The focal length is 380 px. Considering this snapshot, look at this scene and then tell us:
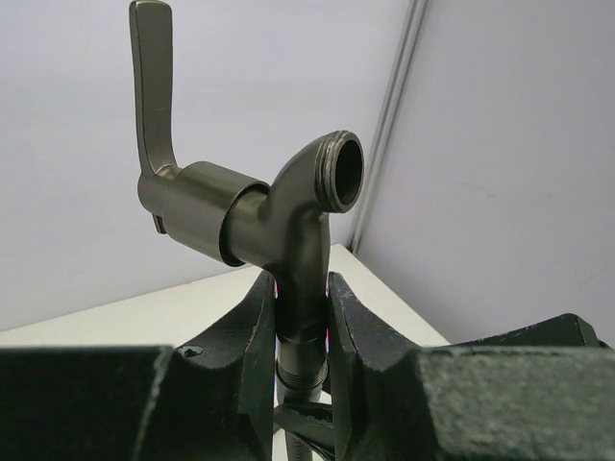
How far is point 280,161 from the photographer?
0.74 metres

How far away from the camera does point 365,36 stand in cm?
69.7

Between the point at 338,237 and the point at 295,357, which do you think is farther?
the point at 338,237

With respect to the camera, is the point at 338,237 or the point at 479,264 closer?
the point at 479,264

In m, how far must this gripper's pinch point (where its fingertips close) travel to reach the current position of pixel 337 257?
0.79

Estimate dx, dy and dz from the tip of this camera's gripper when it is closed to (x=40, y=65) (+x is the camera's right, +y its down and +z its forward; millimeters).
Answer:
(-330, -228, 310)

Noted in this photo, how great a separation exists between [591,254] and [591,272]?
27 mm

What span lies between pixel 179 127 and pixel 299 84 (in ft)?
0.75

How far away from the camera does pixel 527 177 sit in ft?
2.04

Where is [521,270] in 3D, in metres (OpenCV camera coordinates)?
(0.373, 0.060, 0.661)

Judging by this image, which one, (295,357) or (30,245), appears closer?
(295,357)

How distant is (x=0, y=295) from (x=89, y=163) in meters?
0.26

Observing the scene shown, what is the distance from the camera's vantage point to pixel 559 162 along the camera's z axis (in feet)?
1.89

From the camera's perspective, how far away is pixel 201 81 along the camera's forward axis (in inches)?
22.71

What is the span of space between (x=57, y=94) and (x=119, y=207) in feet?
0.62

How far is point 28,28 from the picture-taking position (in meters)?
0.44

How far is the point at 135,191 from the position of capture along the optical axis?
61.3 cm

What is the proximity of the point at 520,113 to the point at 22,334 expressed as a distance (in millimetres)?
891

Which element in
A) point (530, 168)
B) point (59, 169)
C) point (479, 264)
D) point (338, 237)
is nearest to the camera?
point (59, 169)

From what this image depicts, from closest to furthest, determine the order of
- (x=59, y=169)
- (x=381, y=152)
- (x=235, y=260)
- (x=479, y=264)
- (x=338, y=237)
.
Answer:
(x=235, y=260)
(x=59, y=169)
(x=479, y=264)
(x=381, y=152)
(x=338, y=237)

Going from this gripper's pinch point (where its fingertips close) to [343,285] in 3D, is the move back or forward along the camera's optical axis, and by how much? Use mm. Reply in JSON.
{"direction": "back", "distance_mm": 22}

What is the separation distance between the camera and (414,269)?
86.8 centimetres

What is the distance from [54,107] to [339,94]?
477 mm

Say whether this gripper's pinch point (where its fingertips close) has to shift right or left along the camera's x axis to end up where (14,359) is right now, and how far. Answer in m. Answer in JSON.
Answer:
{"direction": "left", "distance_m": 0.026}

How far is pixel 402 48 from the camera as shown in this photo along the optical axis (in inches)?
29.36

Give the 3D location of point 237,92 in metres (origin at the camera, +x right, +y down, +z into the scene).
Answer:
(-0.119, -0.237, 0.620)

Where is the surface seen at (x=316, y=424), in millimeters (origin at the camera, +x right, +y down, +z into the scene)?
(3, 75, 149)
